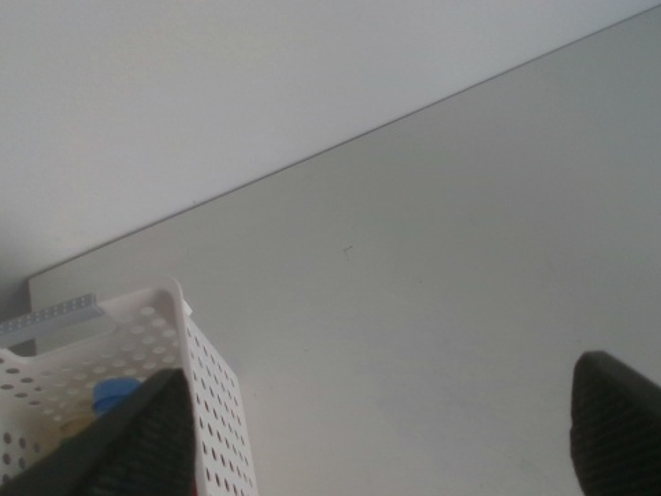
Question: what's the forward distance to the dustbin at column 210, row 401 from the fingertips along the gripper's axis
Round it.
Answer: 22 cm

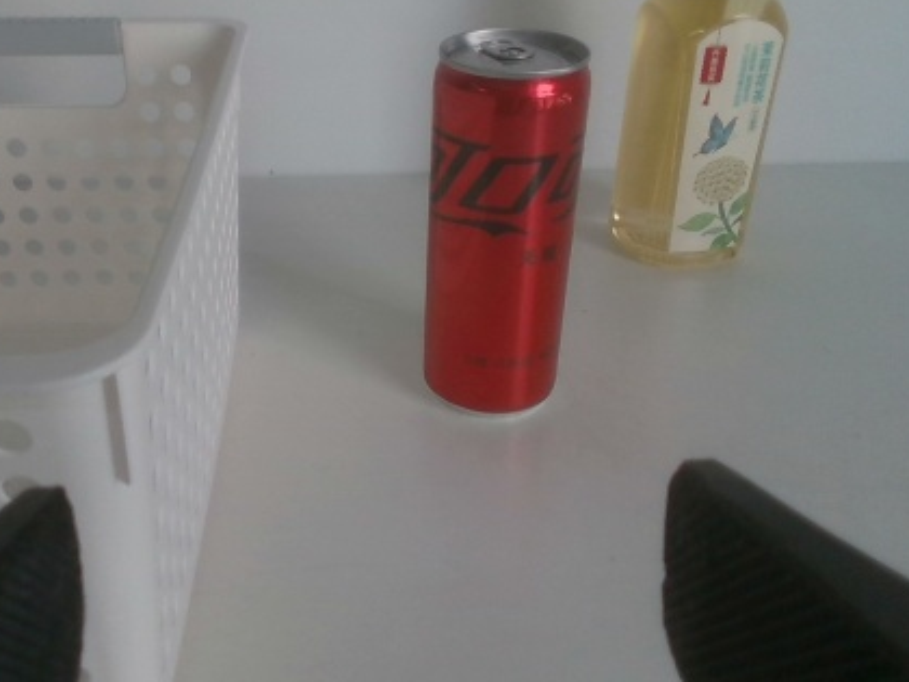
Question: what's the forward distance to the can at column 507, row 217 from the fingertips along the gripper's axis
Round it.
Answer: 23 cm

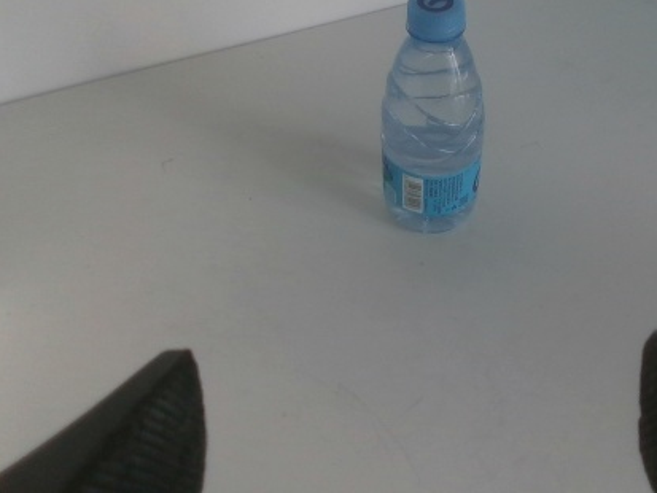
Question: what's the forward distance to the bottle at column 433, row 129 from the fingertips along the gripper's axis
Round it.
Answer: 30 cm

